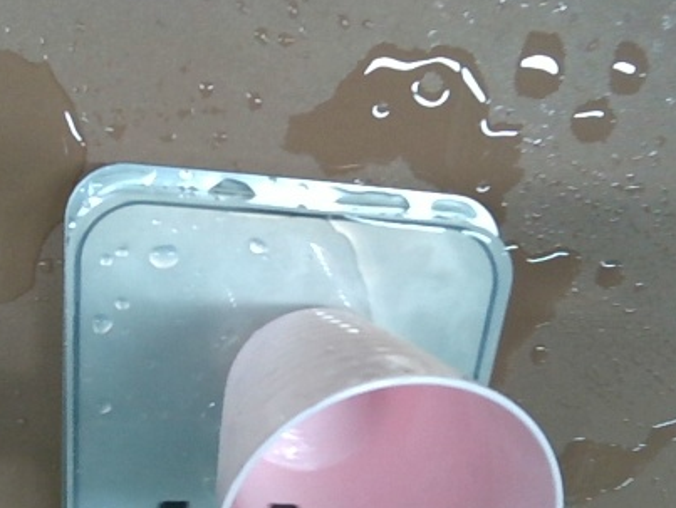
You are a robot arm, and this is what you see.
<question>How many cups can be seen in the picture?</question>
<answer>There is one cup.</answer>
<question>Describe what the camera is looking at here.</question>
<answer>A pink cup stands on a pale, shiny rectangular object with rounded corners, seen from above. The brown surface around it is wet, with puddles and scattered droplets. Some drops are also on the pale object.</answer>
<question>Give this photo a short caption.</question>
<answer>Pink cup amid water spills</answer>
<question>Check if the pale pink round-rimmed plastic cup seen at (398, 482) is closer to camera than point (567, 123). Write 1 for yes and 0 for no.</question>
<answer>1</answer>
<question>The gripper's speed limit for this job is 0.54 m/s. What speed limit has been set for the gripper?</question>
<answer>0.54 m/s</answer>
